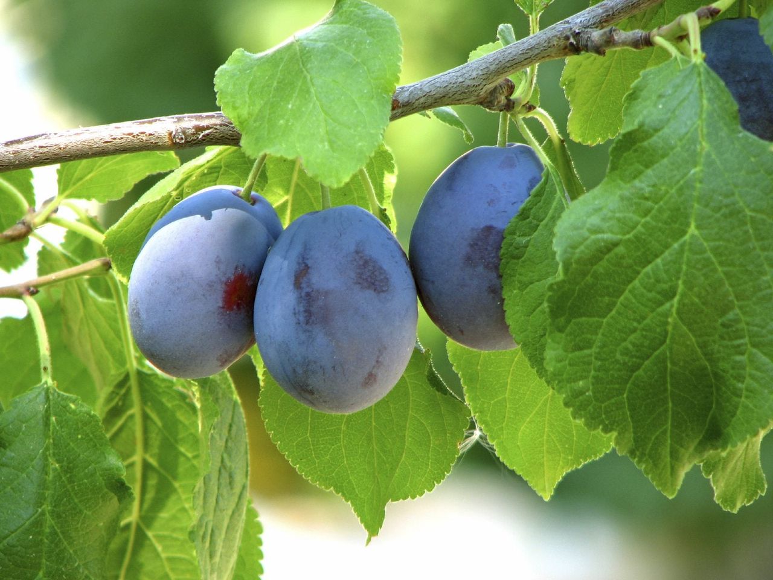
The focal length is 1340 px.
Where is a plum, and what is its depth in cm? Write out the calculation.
Location: (336, 309)
Opposite edges: (336, 207), (336, 411)
Span in pixels = 411 - 207 = 204 px
Physical span ~ 4.4 cm
Distance = focal length * physical span / span in pixels = 1340 * 4.4 / 204 = 28.9 cm
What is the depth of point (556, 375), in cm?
27.2
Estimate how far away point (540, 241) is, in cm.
29.3
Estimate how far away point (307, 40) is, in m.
0.291
